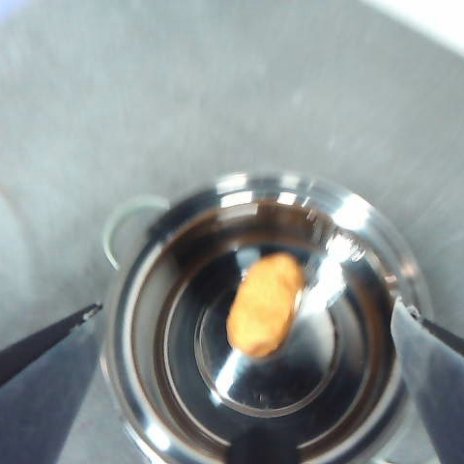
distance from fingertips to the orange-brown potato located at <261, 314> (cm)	22
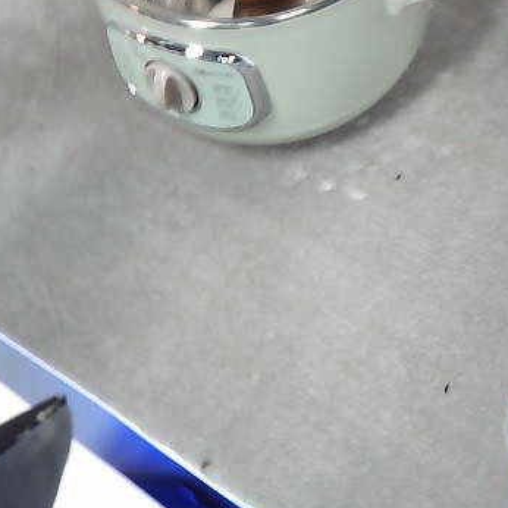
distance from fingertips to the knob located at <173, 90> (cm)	35
